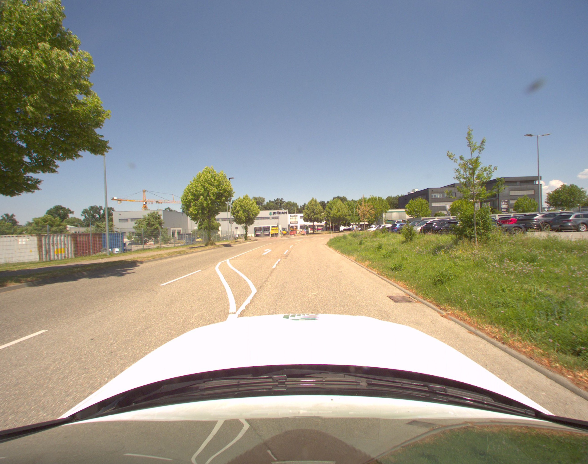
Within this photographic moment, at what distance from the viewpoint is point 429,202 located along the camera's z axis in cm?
6057

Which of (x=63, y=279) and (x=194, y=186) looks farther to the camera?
(x=194, y=186)

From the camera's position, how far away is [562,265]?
5.14m

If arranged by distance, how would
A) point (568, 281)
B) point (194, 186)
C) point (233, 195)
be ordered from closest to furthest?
point (568, 281)
point (194, 186)
point (233, 195)

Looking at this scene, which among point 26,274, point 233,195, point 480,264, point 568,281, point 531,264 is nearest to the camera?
point 568,281

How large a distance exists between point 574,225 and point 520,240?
16.2 metres

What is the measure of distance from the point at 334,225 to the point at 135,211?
236 ft

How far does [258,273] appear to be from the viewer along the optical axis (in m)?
8.06

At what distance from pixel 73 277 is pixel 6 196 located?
11.7ft

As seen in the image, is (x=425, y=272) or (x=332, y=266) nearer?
(x=425, y=272)

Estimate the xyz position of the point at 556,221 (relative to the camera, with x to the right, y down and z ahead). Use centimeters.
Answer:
(2063, -76, 1756)

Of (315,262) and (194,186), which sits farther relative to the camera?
(194,186)

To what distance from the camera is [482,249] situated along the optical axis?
746cm

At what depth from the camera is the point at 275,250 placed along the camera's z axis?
60.5ft

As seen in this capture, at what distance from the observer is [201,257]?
538 inches

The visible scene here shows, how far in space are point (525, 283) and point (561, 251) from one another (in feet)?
12.3

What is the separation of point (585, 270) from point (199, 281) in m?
9.68

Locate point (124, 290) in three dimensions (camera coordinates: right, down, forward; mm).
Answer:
(-4646, 1588, 5885)

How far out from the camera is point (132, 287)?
21.0 feet

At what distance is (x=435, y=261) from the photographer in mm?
7835

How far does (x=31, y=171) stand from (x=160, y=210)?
83143 millimetres

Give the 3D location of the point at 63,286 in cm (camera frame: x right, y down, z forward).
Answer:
(-684, 161, 643)

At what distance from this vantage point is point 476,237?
8.21 meters
